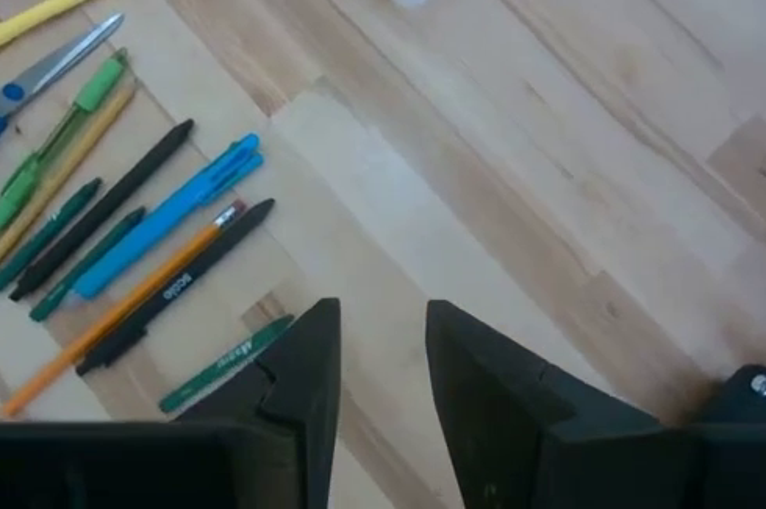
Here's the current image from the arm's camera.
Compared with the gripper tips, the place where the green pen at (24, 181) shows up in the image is higher.
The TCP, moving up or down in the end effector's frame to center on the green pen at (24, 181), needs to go 2.1 cm down.
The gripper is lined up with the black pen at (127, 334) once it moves 12.7 cm to the left and 9.8 cm down.
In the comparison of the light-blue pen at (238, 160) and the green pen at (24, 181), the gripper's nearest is the light-blue pen.
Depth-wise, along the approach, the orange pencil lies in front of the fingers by 14.7 cm.
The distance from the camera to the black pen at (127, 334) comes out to 28.3 cm.
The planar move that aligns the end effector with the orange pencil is 15.7 cm to the left and 10.6 cm down.
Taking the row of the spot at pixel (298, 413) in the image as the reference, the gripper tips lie above it.
